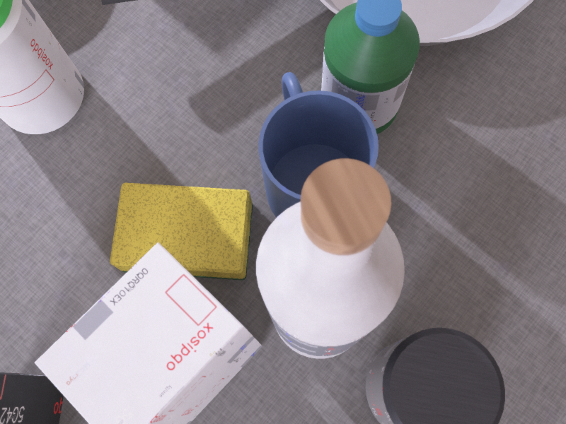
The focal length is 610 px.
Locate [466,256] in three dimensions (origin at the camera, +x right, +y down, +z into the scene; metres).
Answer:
(0.150, 0.037, 0.501)

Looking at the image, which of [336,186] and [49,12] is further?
[49,12]

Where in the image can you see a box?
(149, 348)

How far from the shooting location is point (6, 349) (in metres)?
0.490

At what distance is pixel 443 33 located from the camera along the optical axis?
21.79 inches

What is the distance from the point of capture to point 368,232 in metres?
0.199

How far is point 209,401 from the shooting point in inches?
18.37

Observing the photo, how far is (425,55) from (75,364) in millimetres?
399

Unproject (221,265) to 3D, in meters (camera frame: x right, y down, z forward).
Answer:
(-0.048, 0.041, 0.470)

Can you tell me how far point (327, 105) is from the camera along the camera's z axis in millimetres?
453

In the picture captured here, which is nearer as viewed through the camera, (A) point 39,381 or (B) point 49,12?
(A) point 39,381

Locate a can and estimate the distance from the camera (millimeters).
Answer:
(436, 381), 369 millimeters

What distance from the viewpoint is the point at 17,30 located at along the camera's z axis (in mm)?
423

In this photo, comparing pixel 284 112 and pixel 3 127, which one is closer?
pixel 284 112

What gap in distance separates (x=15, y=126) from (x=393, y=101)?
1.048 ft

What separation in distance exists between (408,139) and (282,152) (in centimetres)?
11.1

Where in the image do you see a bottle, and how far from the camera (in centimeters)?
(371, 57), 42.6 centimeters

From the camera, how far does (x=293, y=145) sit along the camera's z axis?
20.37 inches

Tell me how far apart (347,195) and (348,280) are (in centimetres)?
6.8

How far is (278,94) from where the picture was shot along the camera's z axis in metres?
0.546
